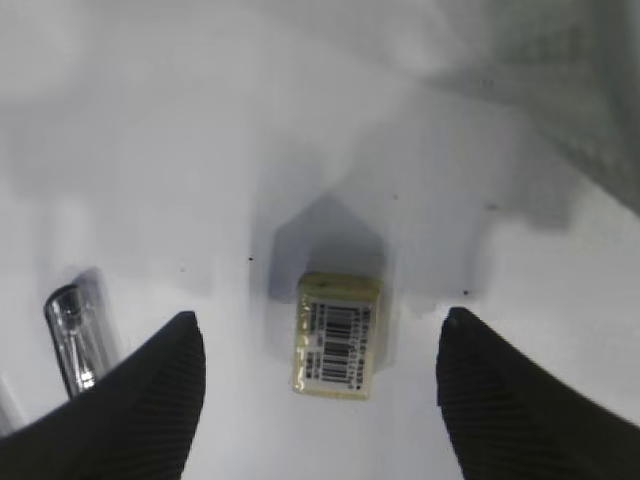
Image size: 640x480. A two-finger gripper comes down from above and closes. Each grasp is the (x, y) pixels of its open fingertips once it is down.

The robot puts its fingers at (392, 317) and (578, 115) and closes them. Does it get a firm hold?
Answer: No

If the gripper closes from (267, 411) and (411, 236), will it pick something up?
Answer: Yes

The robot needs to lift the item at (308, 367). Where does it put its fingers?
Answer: [[257, 322], [416, 338]]

